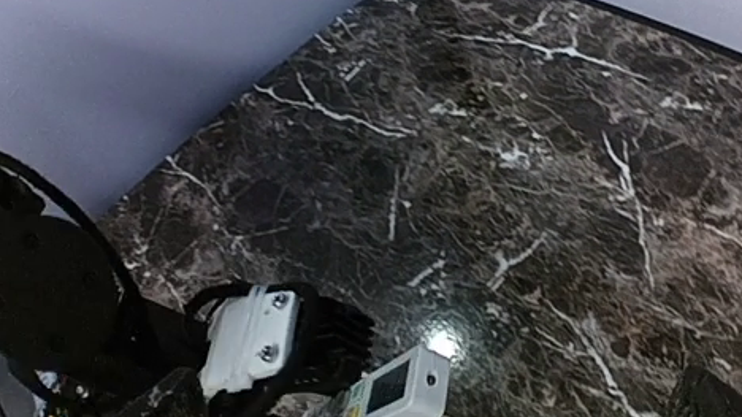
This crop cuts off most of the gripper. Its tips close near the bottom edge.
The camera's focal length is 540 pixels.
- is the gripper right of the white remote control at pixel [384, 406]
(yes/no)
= yes
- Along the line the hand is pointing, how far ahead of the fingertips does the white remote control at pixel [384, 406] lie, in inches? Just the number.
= 3.8
